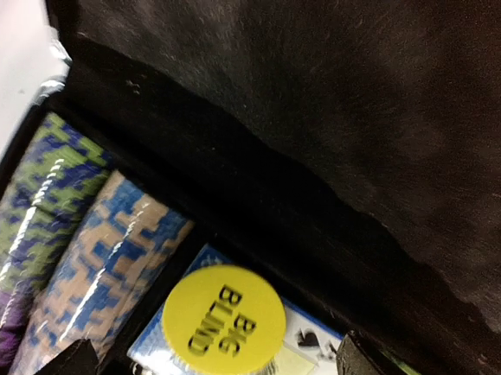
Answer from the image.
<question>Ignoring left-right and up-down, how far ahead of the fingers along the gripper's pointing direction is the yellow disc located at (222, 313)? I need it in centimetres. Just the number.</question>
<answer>2.1</answer>
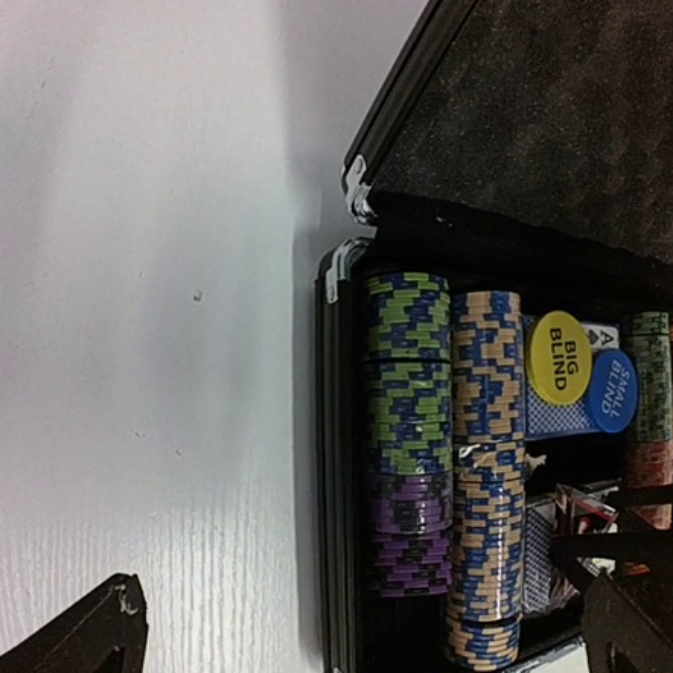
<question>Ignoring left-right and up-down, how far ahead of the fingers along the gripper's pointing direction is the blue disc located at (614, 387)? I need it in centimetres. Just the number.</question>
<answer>18.2</answer>
